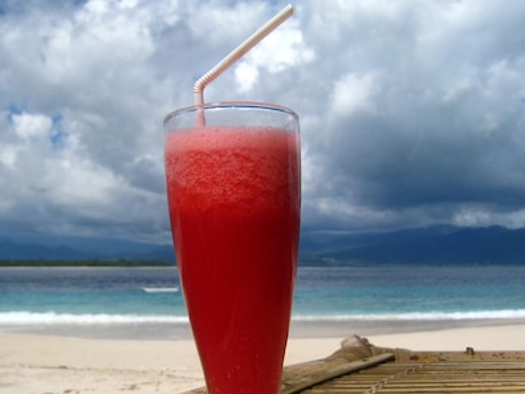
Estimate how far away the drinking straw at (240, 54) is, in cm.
42.2
